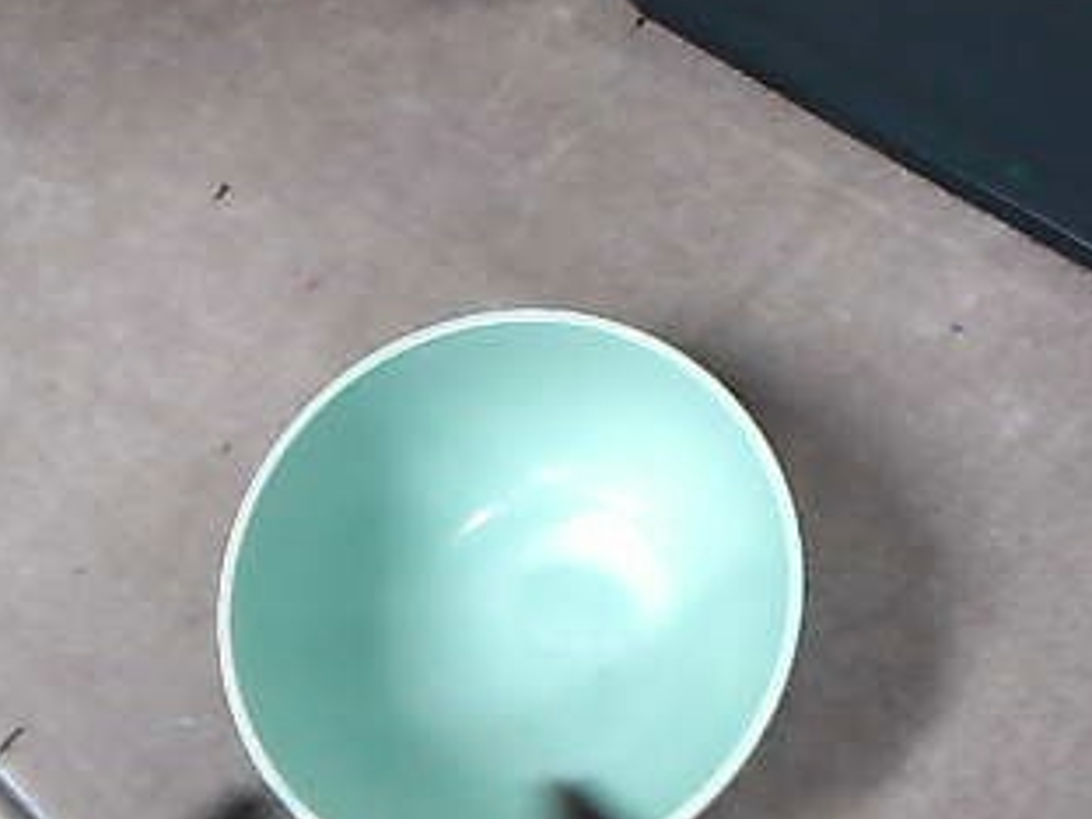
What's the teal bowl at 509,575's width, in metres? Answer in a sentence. Measured across, the teal bowl at 509,575 comes to 0.118 metres.
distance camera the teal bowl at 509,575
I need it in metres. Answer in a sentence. From where the picture was taken, the teal bowl at 509,575 is about 0.365 metres away.
